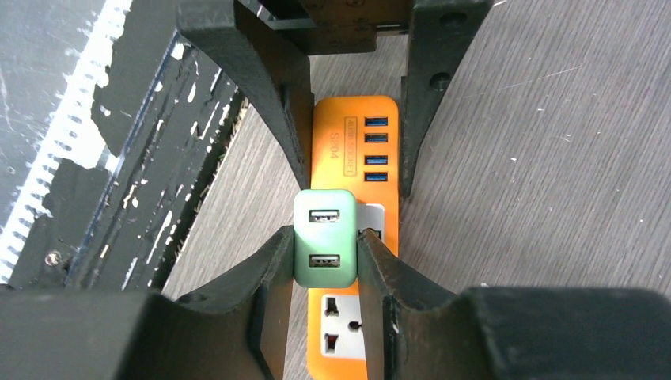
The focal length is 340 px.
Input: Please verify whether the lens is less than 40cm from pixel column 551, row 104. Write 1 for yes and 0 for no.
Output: 1
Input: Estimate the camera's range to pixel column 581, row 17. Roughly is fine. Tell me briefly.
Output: The depth is 21cm.
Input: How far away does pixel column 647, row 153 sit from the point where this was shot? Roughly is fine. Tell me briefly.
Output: That's 20cm.
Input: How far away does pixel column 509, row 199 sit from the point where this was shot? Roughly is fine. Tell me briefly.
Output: Roughly 21cm from the viewpoint.
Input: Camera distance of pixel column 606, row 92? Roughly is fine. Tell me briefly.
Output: About 20cm.
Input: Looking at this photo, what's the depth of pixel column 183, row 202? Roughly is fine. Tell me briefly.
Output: I'd estimate 24cm.
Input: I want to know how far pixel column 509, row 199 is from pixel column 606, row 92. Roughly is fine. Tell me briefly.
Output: Straight line: 9cm.
